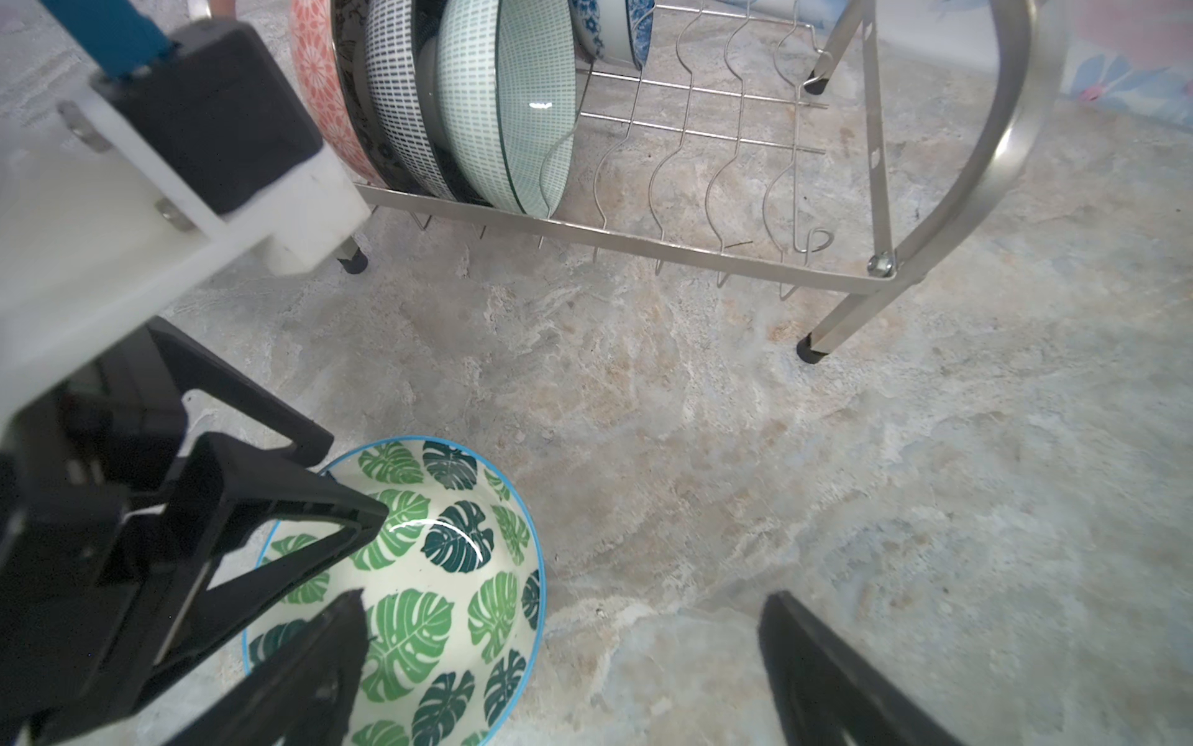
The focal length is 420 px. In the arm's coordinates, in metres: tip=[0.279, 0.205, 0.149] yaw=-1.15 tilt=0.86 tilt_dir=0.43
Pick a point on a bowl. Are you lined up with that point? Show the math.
Bowl: at (449, 568)
Where the gripper would land if lowered straight down: (562, 582)
Gap right in the image ≈ -0.058 m
Gap up in the image ≈ 0.006 m
Image right, in the arm's axes = (cos(yaw), sin(yaw)) = (cos(-1.15), sin(-1.15)) = (0.408, -0.913)
Image up, in the arm's axes = (-sin(yaw), cos(yaw)) = (0.913, 0.408)
Move = gap right × image right + gap up × image up = -0.058 × (0.408, -0.913) + 0.006 × (0.913, 0.408) = (-0.018, 0.055) m
Goal = tip + move = (0.279, 0.205) + (-0.018, 0.055) = (0.261, 0.260) m
Length of the move = √((-0.018)² + 0.055²) = 0.058 m
Lined up (within 0.02 m)? 0.058 ≥ 0.02, so no
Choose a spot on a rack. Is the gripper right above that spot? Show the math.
Rack: at (1029, 22)
Where the gripper would land if lowered straight down: (562, 582)
Gap right in the image ≈ 0.158 m
Gap up in the image ≈ 0.165 m
Image right, in the arm's axes = (cos(yaw), sin(yaw)) = (cos(-1.15), sin(-1.15)) = (0.408, -0.913)
Image up, in the arm's axes = (-sin(yaw), cos(yaw)) = (0.913, 0.408)
Move = gap right × image right + gap up × image up = 0.158 × (0.408, -0.913) + 0.165 × (0.913, 0.408) = (0.215, -0.077) m
Goal = tip + move = (0.279, 0.205) + (0.215, -0.077) = (0.494, 0.128) m
Length of the move = √(0.215² + (-0.077)²) = 0.228 m
Lined up (within 0.02 m)? 0.228 ≥ 0.02, so no
